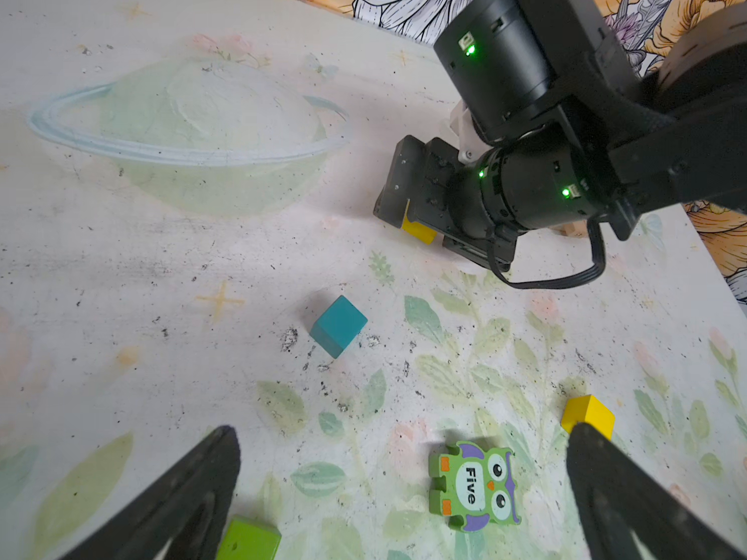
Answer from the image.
Question: If the yellow block near (x=583, y=409) were shoved to the right across the picture, would it head toward the middle or the edge?
Answer: The edge

Question: If you nudge a selection box from the lime-green block near (x=248, y=545) to the yellow block near (x=583, y=409) on this image using arrow keys, do you press right or left?
Answer: Right

Question: If the two vertical halves of the frame changed places, would the lime-green block near (x=248, y=545) be found to the right of the centre line?
Answer: Yes

Question: Suppose the teal block near (x=339, y=325) and the green owl block near (x=473, y=484) swapped positions. From the camera's view, which side of the teal block near (x=339, y=325) would the green owl block near (x=473, y=484) sit on, right or left?
Answer: Left

Question: In an image editor, if I drag the green owl block near (x=473, y=484) horizontally until it overlaps the gripper, which direction, right or left, do I drag?
Answer: Left

Question: If the gripper moved sideways into the teal block near (x=339, y=325), which side of the gripper, right or left, would lead into the contact, as the camera sees it?
Answer: Left

